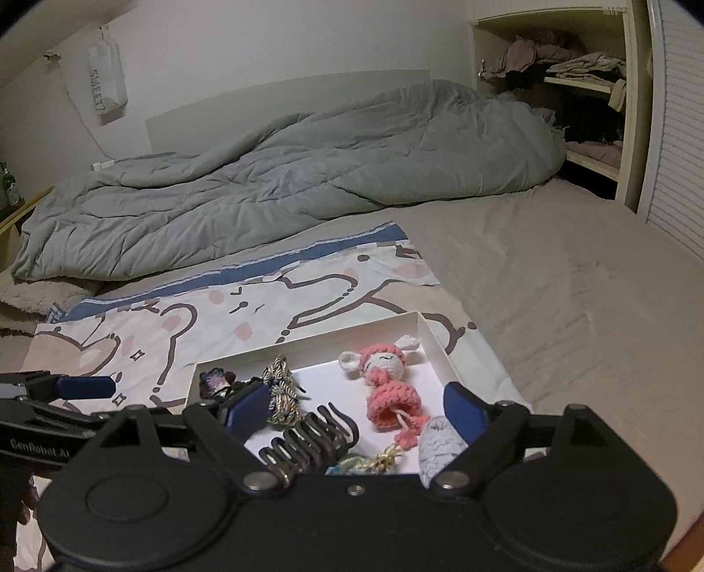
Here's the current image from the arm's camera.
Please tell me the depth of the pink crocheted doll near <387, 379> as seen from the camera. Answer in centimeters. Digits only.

35

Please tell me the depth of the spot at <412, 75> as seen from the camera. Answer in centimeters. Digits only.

109

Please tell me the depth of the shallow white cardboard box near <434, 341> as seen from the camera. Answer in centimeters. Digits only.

39

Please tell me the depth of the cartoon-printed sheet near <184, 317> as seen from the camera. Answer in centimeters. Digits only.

56

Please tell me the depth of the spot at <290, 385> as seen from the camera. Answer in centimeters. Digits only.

37

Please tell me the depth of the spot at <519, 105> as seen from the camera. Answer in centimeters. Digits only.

85

